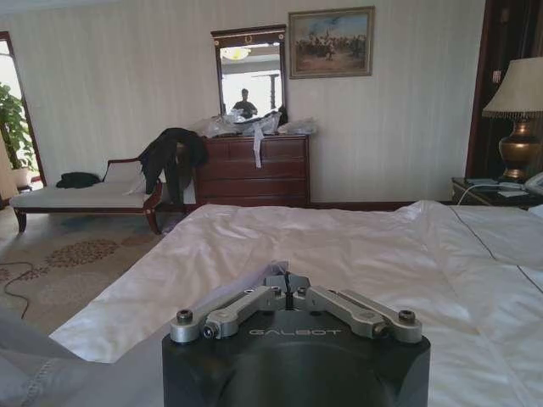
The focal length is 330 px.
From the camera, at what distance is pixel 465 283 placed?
89.9cm

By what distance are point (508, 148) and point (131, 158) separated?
11.888 feet

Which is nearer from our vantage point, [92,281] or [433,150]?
[92,281]

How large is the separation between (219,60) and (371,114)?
64.74 inches

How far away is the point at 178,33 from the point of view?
3.424 m

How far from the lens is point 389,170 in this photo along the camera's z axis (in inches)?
137.65

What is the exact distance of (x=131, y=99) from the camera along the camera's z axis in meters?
3.704

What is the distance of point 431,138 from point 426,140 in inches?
1.96

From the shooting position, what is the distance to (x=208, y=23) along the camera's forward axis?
3355 millimetres

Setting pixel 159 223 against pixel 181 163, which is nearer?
pixel 181 163

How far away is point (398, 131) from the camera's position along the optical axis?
132.72 inches

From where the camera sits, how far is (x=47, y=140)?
401.2 cm

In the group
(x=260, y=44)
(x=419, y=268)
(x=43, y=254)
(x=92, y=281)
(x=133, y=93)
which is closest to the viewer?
(x=419, y=268)

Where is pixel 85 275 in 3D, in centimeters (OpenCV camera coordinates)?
(-137.6, 52.4, 249.9)

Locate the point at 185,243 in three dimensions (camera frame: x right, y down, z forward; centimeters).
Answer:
(-33.1, 15.3, 134.4)

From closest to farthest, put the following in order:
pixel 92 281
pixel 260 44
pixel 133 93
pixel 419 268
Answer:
pixel 419 268 → pixel 92 281 → pixel 260 44 → pixel 133 93

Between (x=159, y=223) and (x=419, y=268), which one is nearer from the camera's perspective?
(x=419, y=268)

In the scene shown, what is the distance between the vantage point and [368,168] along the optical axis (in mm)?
3522

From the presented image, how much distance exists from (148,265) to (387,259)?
2.726 ft

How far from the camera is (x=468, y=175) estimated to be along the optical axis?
329.5cm

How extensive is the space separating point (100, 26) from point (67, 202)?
6.269 feet

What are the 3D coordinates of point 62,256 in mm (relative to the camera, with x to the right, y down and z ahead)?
(-1772, 437, 2854)

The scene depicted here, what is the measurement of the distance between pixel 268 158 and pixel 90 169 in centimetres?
233.2
